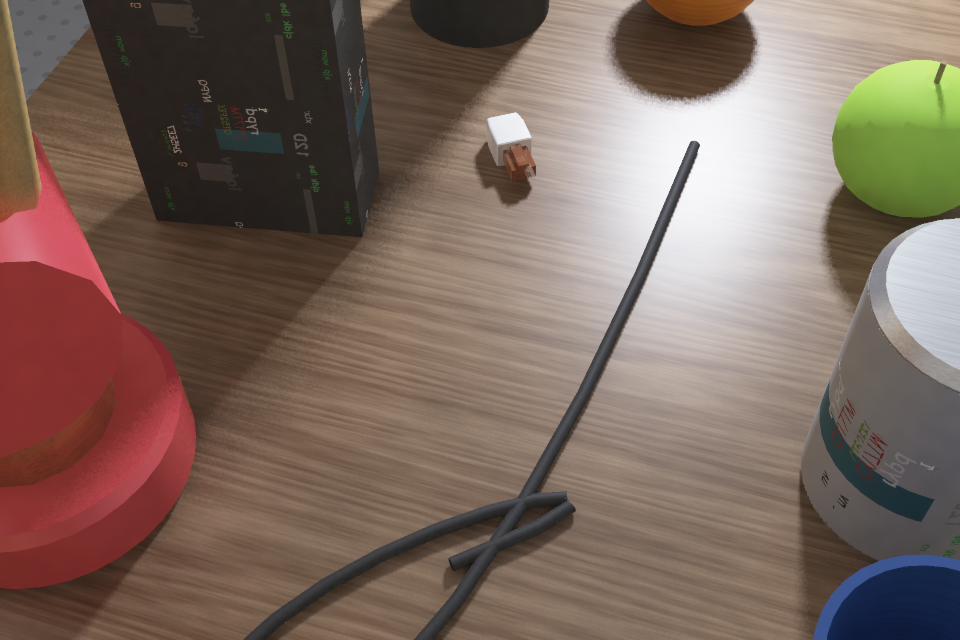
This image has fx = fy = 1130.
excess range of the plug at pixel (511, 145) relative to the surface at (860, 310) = 17 centimetres
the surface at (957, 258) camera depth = 35 centimetres
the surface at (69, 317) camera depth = 33 centimetres
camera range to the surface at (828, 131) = 55 centimetres
